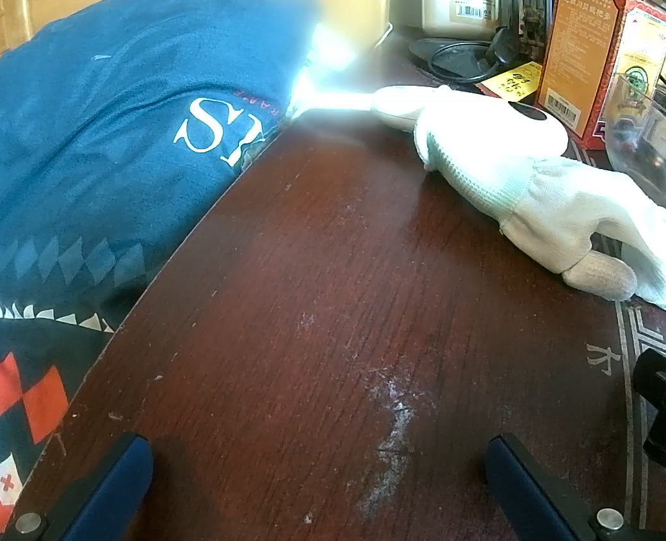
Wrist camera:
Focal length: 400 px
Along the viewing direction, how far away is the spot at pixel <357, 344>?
4.8 inches

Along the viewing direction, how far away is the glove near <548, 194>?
5.3 inches

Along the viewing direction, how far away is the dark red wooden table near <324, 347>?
4.8 inches

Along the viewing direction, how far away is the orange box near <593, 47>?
7.8 inches

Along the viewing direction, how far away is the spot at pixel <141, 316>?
5.1 inches

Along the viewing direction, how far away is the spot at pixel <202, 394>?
4.3 inches

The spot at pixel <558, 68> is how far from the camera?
9.7 inches

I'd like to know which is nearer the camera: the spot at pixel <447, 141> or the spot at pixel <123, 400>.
the spot at pixel <123, 400>

